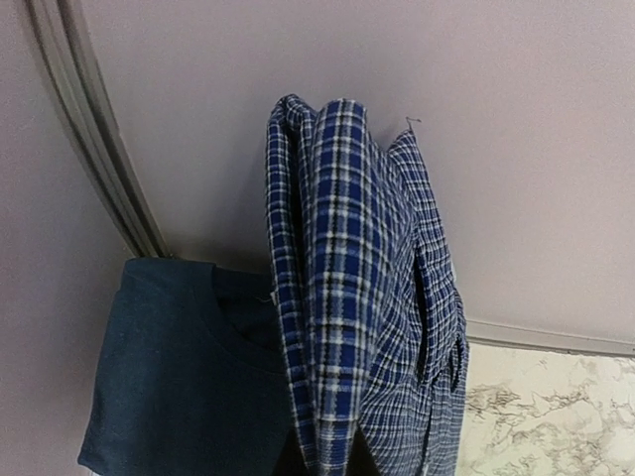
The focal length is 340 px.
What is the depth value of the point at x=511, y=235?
The point at x=511, y=235 sits about 25.1 centimeters away.

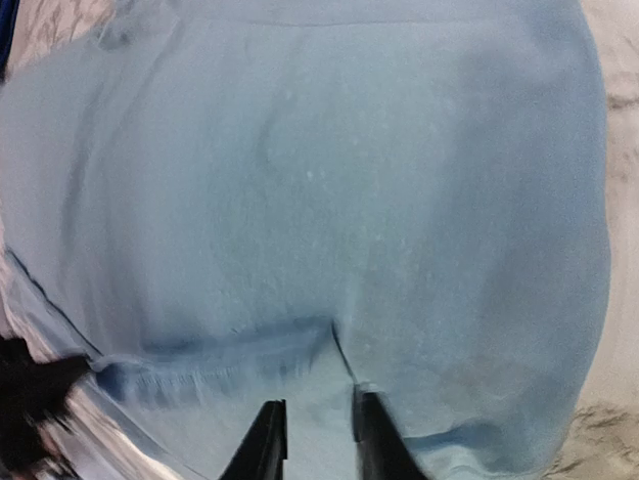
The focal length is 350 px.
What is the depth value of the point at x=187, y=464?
The point at x=187, y=464 sits about 25.4 centimeters away.

